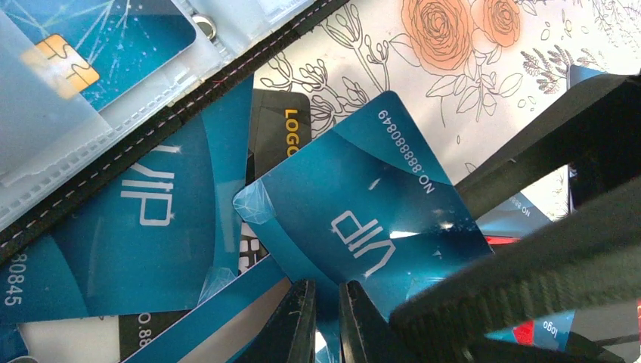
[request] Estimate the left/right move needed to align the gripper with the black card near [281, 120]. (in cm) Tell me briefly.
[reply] Roughly 1.5 cm left for the black card near [281, 120].
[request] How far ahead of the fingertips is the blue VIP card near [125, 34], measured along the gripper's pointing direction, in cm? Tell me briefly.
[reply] 0.7 cm in the pointing direction.
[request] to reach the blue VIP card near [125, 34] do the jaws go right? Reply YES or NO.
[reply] NO.
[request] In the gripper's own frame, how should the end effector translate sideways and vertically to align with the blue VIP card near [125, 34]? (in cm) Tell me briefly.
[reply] Shift 4.6 cm left and 7.0 cm up.
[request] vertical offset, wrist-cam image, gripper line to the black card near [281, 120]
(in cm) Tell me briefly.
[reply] I'd say 4.6 cm up.
